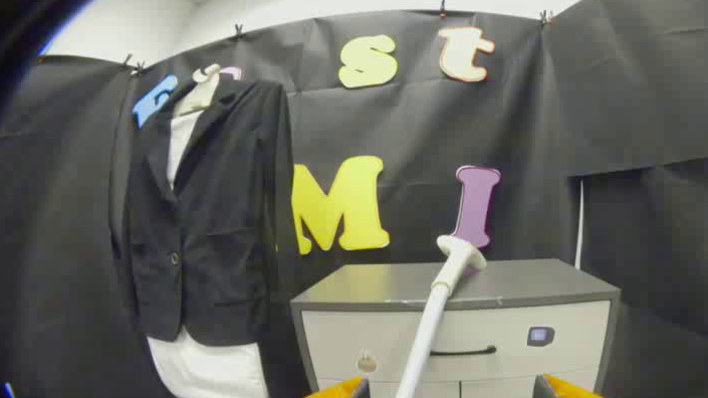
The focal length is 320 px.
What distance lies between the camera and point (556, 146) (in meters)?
0.867

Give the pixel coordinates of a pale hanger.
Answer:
(200, 87)

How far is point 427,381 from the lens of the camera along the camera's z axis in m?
0.435

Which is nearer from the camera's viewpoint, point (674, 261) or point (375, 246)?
point (674, 261)

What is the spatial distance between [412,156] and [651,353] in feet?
3.093

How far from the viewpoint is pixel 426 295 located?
451 mm

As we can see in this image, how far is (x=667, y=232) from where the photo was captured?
46.1 cm

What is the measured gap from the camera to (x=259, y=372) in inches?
21.19

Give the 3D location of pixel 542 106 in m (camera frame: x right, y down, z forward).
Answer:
(0.577, -0.381, 0.893)

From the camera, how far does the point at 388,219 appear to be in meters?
0.980

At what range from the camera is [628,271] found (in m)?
0.591

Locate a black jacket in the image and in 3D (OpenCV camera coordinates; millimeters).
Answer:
(205, 211), at (-313, 13, 618)

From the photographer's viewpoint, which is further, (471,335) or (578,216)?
(578,216)

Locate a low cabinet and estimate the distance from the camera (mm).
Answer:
(458,392), 422 mm

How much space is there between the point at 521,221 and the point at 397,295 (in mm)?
626

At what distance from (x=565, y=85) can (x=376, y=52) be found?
25.63 inches

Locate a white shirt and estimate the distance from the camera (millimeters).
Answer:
[210,371], 538 millimeters

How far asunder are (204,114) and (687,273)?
3.695 feet

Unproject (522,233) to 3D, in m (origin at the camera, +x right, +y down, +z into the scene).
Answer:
(0.514, 0.113, 0.893)

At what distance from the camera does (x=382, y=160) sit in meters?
1.000

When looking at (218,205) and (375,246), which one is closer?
(218,205)
